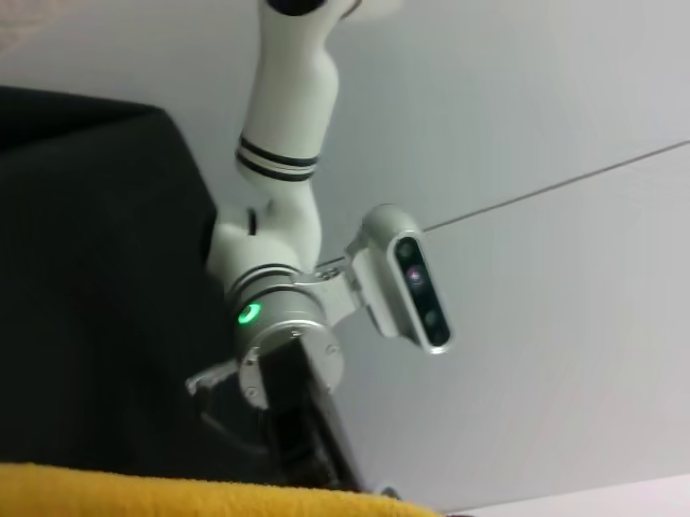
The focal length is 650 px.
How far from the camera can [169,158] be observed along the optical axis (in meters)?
0.728

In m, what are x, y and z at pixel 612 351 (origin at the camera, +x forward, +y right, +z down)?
(0.744, 0.295, 0.103)

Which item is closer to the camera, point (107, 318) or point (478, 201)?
point (107, 318)

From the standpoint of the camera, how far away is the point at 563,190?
69.6 cm

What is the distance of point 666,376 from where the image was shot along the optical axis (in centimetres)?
73.8

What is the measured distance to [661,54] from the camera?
2.065 feet

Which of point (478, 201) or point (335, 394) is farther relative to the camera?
point (335, 394)

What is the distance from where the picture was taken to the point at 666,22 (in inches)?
24.37

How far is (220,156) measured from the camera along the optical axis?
79.0 cm

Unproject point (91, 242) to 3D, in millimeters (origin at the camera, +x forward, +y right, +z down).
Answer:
(578, -229, -16)

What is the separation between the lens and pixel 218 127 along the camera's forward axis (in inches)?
30.61

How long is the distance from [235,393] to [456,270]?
0.285m

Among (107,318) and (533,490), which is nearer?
(107,318)

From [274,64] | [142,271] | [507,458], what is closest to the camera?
[274,64]

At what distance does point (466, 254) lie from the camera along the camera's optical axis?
29.45 inches

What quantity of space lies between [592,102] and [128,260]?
47.9cm

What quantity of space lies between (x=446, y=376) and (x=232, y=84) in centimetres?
43.4

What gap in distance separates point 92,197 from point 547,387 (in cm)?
54.4

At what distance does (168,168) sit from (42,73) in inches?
9.35

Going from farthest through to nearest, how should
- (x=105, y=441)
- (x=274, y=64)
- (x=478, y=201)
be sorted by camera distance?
1. (x=478, y=201)
2. (x=105, y=441)
3. (x=274, y=64)

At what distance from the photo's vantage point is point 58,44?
31.14 inches

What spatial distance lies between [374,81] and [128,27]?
0.297 metres

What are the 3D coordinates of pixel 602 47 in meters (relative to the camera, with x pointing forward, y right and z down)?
(0.640, 0.243, -0.207)
